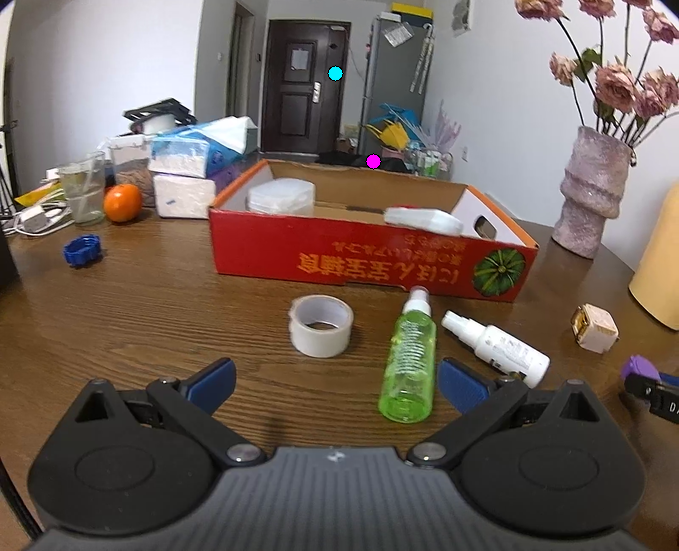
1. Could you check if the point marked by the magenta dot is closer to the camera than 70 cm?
No.
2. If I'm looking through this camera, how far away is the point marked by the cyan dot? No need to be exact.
About 383 cm.
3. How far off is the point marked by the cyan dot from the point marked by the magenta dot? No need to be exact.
About 333 cm.
